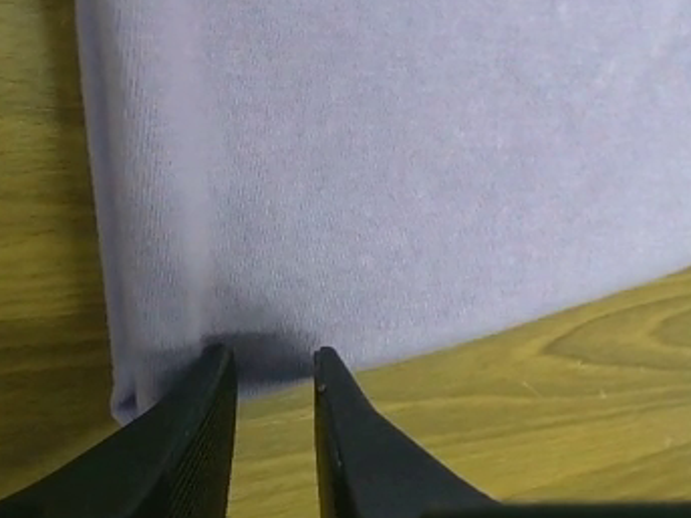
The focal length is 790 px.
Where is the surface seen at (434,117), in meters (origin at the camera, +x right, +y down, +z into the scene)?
(0.017, -0.028, 0.158)

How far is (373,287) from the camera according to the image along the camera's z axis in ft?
0.54

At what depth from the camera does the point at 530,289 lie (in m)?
0.19

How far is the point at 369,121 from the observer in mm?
149

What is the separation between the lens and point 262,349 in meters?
0.15

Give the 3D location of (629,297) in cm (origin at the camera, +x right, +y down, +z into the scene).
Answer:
(7.8, 1.1, 22.1)

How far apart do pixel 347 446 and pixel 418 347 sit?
8.4 cm

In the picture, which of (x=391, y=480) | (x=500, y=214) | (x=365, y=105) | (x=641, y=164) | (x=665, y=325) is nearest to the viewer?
(x=391, y=480)

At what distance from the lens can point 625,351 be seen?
22.8 cm

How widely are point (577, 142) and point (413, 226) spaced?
0.05m

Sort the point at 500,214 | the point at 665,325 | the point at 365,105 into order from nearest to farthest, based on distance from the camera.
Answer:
1. the point at 365,105
2. the point at 500,214
3. the point at 665,325

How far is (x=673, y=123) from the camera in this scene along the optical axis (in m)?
0.20

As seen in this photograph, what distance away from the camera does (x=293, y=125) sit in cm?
14.1

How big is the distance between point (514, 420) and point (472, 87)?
0.307 feet

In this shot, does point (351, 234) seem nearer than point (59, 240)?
No

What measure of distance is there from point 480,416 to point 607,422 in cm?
5.4

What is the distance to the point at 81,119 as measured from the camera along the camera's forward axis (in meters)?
0.12

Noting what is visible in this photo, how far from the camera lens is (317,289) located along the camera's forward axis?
0.511ft

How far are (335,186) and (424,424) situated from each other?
70mm

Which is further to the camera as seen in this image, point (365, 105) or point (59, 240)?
point (365, 105)

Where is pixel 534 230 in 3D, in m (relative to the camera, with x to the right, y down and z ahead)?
(0.044, -0.006, 0.185)

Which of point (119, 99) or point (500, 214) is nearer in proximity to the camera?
point (119, 99)
